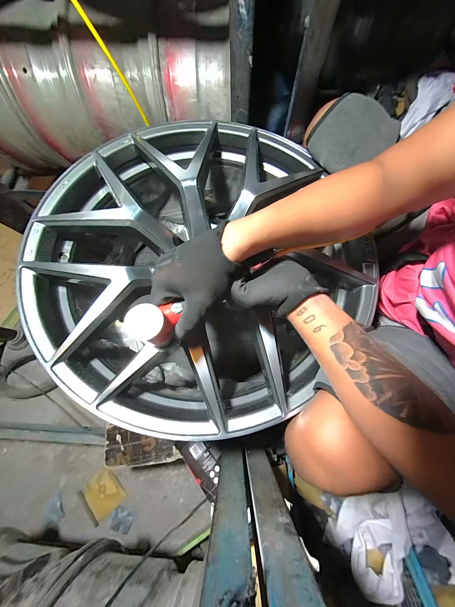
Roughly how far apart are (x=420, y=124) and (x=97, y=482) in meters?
1.46

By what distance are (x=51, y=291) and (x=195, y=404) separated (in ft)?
1.09

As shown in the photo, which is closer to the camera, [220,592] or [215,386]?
[220,592]

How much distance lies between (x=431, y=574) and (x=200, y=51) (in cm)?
128.7

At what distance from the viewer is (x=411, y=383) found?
0.21m

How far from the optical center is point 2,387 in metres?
0.74

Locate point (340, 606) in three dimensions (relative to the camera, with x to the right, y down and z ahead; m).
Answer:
(0.225, 0.600, 0.404)

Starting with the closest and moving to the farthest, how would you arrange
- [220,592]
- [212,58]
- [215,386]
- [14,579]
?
1. [220,592]
2. [215,386]
3. [14,579]
4. [212,58]

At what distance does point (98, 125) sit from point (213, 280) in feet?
2.37

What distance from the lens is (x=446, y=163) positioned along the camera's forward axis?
19.4cm

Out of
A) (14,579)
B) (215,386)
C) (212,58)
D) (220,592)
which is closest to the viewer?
(220,592)

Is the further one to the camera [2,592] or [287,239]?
[2,592]

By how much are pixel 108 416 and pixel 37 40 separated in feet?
3.08

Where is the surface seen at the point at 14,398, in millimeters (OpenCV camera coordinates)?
(-760, 340, 729)

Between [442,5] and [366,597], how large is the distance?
152.1cm

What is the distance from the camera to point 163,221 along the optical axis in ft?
2.18

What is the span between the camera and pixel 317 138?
392 mm

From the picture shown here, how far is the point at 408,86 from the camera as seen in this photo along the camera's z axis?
60.3 centimetres

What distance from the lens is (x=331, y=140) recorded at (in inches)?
14.98

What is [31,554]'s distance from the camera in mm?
406

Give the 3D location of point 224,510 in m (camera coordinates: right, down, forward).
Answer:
(-0.004, 0.268, 0.264)

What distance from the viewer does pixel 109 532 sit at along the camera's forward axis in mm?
611

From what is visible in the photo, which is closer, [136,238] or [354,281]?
[354,281]
